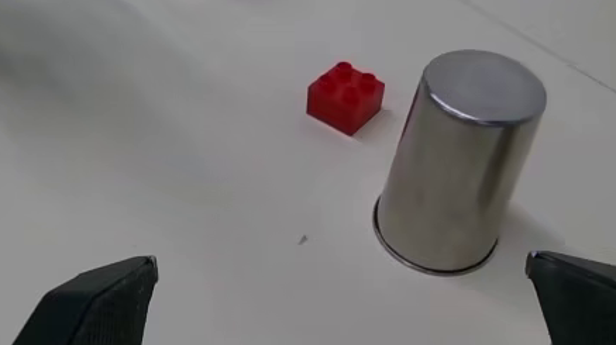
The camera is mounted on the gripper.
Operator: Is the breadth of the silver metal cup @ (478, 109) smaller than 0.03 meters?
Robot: No
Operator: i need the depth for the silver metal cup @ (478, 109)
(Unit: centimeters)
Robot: 19.6
